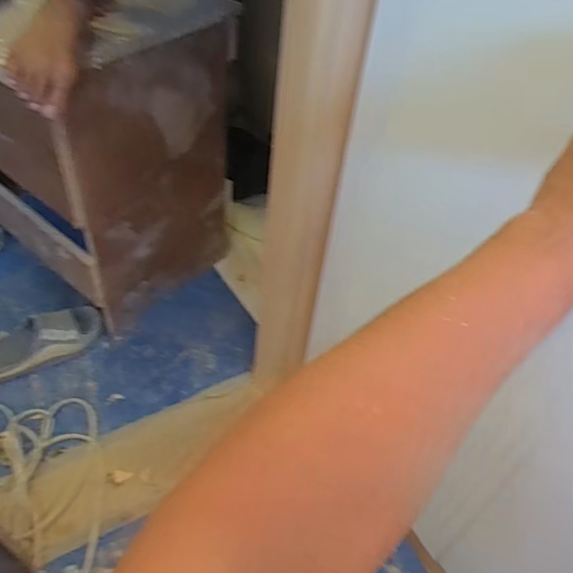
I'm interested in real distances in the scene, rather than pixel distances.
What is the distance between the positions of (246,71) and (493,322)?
1.35 m

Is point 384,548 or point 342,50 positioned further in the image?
point 342,50

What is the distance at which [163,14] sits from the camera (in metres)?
0.90

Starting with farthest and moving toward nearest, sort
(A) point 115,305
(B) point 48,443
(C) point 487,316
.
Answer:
(A) point 115,305
(B) point 48,443
(C) point 487,316

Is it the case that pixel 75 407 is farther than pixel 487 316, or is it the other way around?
pixel 75 407

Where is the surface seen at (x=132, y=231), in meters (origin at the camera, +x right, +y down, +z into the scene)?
(-0.308, -0.109, 1.030)

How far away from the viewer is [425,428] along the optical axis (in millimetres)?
256

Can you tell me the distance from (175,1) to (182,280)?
1.928 feet

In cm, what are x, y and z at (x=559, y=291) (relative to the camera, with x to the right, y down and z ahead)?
(14.8, 0.3, 29.0)

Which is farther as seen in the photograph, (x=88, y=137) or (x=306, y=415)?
(x=88, y=137)

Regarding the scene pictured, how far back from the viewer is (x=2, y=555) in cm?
69.5

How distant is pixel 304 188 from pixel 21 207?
31.19 inches

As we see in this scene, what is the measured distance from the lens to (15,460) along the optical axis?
35.59 inches

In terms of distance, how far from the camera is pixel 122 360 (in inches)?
43.27

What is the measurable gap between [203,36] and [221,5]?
0.254ft

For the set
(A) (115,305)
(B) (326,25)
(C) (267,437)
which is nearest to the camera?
(C) (267,437)

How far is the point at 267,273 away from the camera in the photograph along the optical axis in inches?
33.30

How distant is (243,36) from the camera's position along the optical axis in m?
1.43

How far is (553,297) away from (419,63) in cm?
39.3

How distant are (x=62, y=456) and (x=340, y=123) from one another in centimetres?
75.9

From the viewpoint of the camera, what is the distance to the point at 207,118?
3.316ft

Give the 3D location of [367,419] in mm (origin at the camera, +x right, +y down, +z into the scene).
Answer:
(36, 60, 236)

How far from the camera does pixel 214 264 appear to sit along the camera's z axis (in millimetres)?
1318
